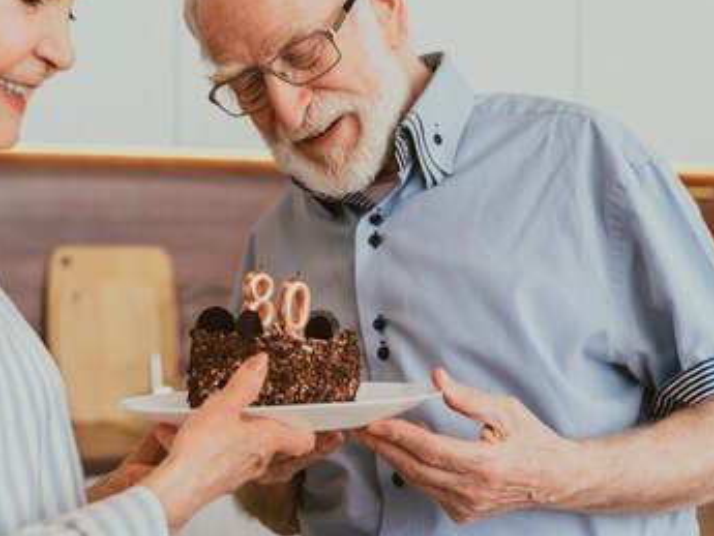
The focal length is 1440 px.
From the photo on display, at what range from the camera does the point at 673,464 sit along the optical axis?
1270mm

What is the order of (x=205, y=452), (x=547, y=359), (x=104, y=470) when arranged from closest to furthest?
(x=205, y=452) < (x=547, y=359) < (x=104, y=470)

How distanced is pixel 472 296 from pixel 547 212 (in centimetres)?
11

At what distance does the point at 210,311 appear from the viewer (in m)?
1.36

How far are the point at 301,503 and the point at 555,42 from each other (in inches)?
73.3

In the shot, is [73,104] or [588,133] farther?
[73,104]

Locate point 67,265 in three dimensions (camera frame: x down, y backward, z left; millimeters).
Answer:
(-4, -2934, 590)

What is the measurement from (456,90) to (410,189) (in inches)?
4.8

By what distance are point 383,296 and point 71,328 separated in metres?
1.61

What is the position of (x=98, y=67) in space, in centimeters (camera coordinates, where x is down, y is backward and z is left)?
(-37, -267, 48)

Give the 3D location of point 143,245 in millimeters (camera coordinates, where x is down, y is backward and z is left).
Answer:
(-48, -3049, 451)

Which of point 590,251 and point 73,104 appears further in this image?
point 73,104

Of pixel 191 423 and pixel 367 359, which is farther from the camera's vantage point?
pixel 367 359

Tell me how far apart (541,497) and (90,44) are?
5.57 feet

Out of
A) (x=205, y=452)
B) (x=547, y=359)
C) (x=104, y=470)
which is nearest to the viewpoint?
(x=205, y=452)

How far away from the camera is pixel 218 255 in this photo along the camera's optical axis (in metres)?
3.12

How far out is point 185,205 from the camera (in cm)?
309

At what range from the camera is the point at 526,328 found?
4.42 feet

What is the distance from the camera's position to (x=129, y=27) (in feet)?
8.86

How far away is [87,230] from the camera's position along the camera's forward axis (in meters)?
2.99

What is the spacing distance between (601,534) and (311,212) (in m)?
0.47

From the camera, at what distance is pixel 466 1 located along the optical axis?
9.84ft

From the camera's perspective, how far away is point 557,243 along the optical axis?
1377mm
